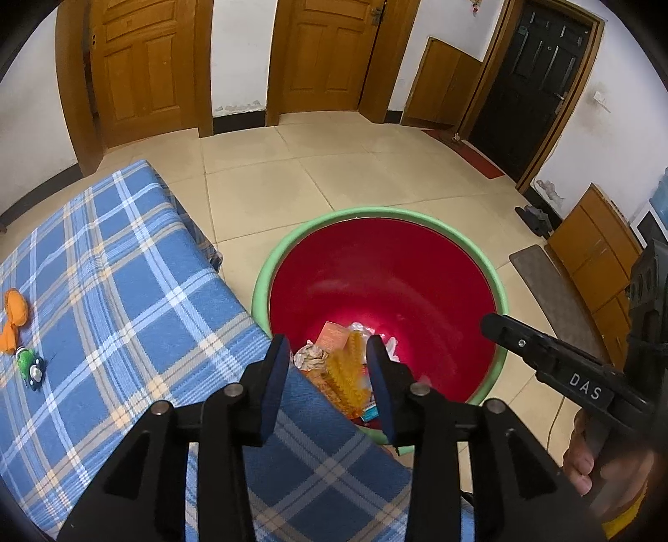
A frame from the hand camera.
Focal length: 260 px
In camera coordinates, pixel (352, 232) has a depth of 0.299 meters.
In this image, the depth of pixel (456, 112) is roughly 1.939 meters.
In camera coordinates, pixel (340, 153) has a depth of 1.399 meters.
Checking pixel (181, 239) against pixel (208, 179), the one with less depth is pixel (181, 239).
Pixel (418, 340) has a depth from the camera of 0.391 meters.
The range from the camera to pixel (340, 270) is 0.346 meters.
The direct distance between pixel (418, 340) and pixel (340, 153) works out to 1.308 meters.
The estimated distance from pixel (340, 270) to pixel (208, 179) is 1.064 meters.
